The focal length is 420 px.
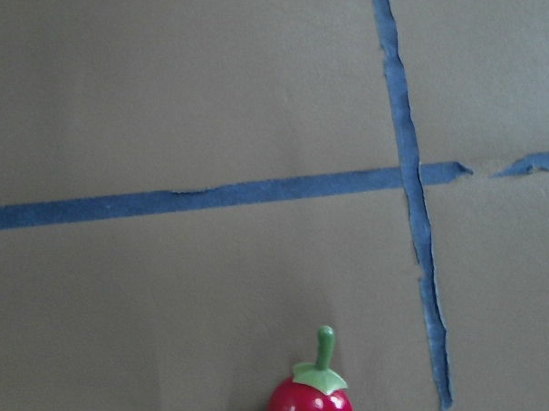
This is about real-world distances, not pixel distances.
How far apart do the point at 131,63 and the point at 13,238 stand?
0.089m

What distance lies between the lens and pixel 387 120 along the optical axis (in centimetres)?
19.7

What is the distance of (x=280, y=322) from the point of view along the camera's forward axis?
7.07 inches

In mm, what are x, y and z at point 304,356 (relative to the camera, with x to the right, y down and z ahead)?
(13, 64, 179)

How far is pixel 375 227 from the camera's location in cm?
19.0

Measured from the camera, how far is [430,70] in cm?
20.3

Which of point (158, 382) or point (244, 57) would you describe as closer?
point (158, 382)

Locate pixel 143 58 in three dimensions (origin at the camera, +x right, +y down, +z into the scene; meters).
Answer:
(-0.058, -0.065, 0.186)

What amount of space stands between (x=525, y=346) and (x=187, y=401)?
0.498 feet

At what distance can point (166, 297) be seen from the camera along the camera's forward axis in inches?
6.91

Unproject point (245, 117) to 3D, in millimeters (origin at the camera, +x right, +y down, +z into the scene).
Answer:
(-13, -40, 189)

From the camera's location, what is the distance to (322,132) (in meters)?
0.192

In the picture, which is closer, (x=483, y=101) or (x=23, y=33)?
(x=23, y=33)

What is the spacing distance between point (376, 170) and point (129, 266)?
116mm

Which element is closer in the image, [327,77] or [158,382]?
[158,382]

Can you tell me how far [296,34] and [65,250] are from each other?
14.0 centimetres

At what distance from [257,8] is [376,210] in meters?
0.108

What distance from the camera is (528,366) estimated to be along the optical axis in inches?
7.50

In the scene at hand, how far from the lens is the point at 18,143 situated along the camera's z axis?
0.576 feet

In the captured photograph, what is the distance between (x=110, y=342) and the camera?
17.1cm
